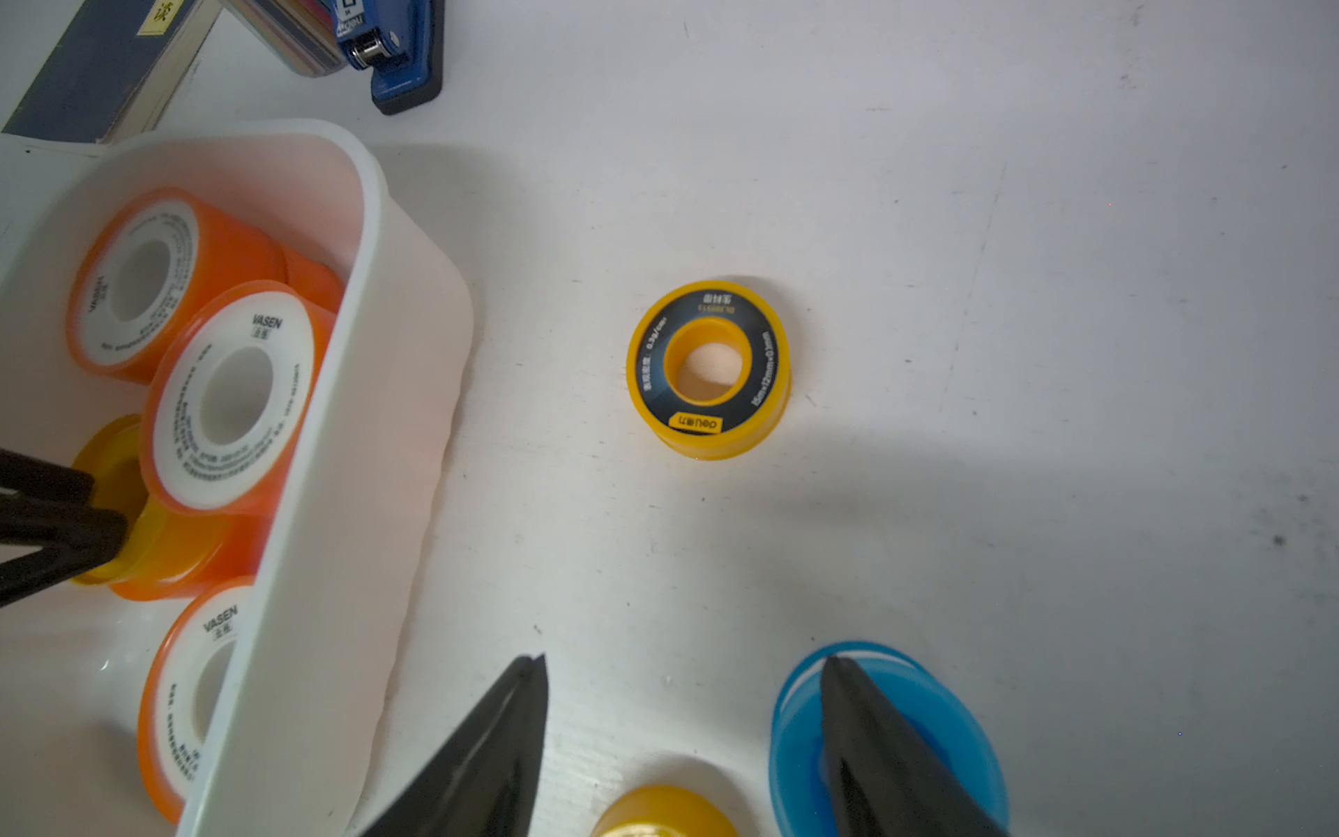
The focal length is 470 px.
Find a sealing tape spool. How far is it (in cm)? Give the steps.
Position in the image: (708, 425)
Edge pixels: (708, 281), (708, 459)
Size in the image = 459 − 281 = 178 px
Physical size ≈ 5.6 cm
Depth = focal length × physical size ÷ size in the image = 470 × 5.6 ÷ 178 = 14.8 cm
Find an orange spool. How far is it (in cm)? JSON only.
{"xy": [174, 251], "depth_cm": 17.4}
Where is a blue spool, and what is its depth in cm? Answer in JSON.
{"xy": [927, 704], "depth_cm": 11.6}
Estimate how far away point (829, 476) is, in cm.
15.5
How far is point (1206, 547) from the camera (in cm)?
12.9
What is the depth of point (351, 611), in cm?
14.2
